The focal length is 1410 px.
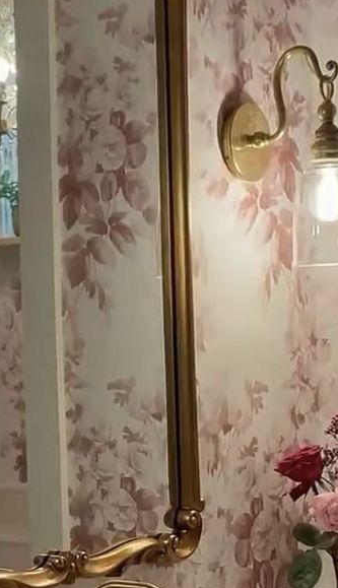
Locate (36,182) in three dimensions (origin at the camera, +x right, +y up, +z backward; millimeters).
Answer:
(-175, 146, -1868)

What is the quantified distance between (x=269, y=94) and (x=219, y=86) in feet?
0.46

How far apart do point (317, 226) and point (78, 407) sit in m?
0.56

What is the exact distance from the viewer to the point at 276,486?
2.34 m

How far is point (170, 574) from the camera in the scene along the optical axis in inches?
81.8

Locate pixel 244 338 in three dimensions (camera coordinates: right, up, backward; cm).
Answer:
(12, -7, -229)

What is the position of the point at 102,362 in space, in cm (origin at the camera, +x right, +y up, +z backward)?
(-9, -10, -198)

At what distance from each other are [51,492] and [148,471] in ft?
0.75

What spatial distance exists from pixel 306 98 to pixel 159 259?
0.53m

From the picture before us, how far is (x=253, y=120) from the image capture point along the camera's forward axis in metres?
2.29

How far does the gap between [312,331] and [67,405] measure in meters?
0.68

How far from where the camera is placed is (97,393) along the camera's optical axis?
6.48 ft

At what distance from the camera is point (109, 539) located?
1.96 meters

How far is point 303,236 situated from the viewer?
7.52 ft

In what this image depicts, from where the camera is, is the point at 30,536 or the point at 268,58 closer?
the point at 30,536

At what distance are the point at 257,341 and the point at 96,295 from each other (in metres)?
0.43

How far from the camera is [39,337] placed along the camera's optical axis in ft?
6.09

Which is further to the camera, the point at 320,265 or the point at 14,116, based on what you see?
the point at 320,265

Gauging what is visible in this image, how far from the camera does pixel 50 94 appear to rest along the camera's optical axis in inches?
75.0

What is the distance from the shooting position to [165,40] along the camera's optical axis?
2.12 meters
